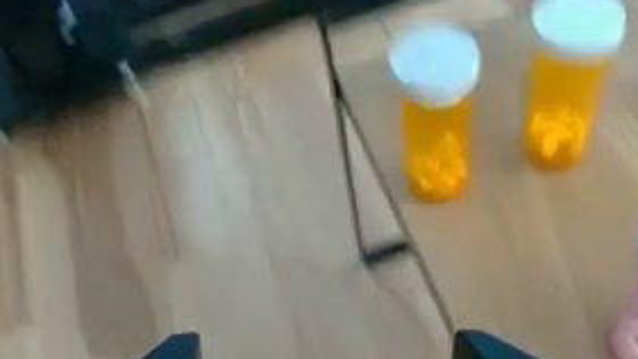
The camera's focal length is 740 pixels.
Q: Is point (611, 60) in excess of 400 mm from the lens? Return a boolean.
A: False
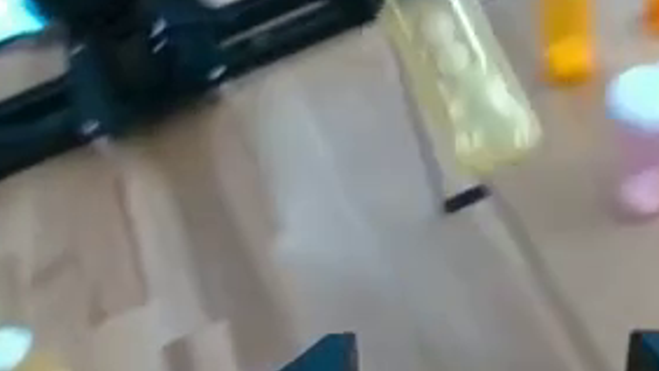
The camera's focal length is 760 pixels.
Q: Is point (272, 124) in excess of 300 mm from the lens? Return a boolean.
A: True
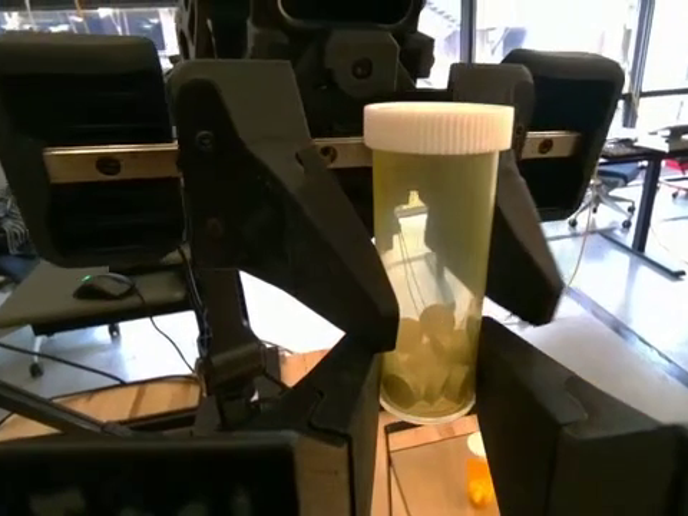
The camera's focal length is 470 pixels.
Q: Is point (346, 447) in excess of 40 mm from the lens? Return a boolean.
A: True
